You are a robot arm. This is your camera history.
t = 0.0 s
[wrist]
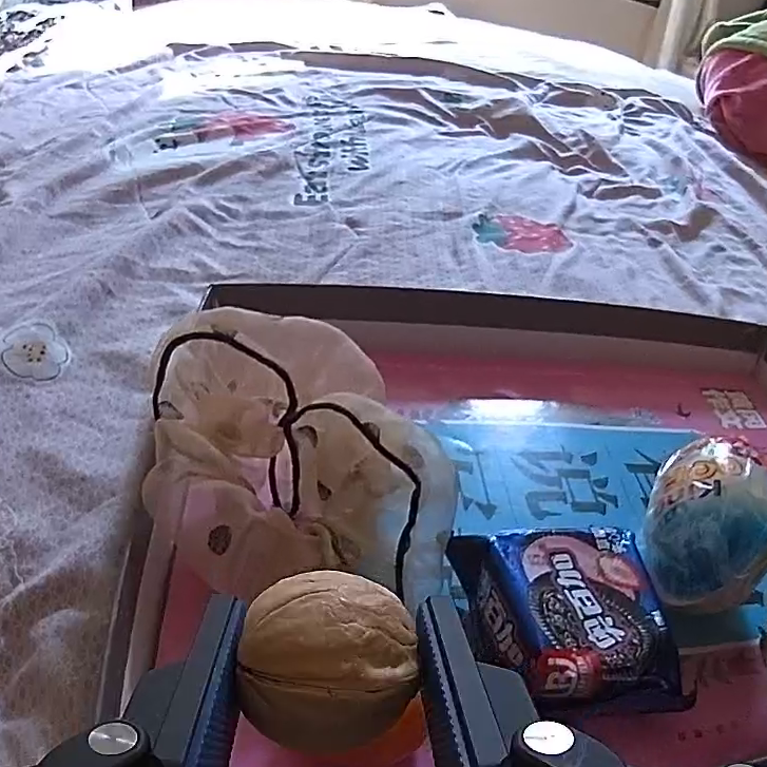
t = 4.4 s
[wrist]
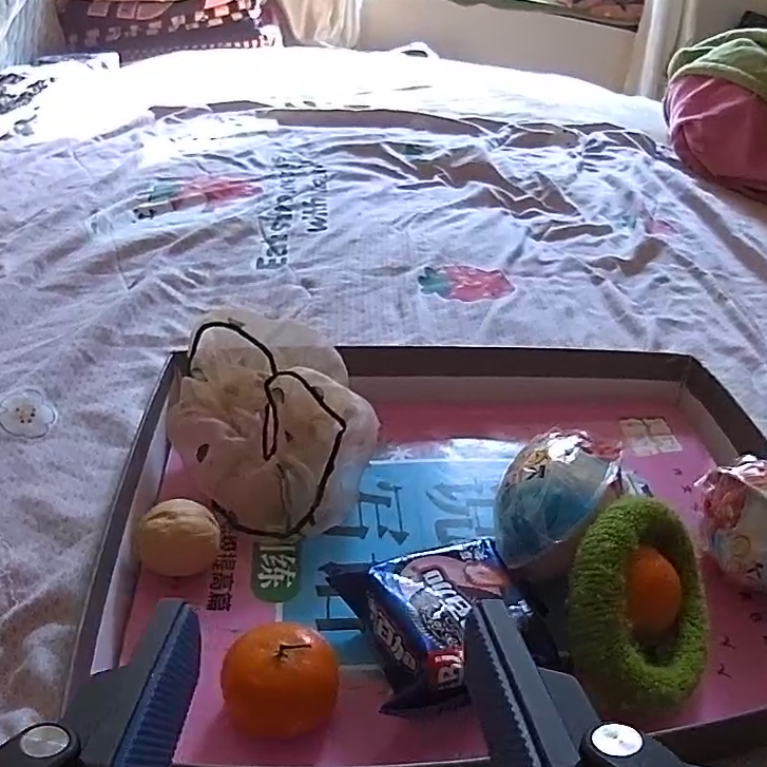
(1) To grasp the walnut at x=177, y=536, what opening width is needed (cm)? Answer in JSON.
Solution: {"result_cm": 3.5}
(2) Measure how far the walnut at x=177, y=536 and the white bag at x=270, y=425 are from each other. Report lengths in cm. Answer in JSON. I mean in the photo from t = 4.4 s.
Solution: {"result_cm": 6.3}
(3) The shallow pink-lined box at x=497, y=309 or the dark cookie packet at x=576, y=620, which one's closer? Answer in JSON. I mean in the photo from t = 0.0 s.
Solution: {"result": "dark cookie packet"}
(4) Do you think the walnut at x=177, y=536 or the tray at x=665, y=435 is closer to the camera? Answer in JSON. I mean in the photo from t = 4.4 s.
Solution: {"result": "walnut"}
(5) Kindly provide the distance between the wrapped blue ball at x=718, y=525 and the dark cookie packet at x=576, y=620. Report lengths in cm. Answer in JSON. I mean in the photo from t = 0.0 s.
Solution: {"result_cm": 5.4}
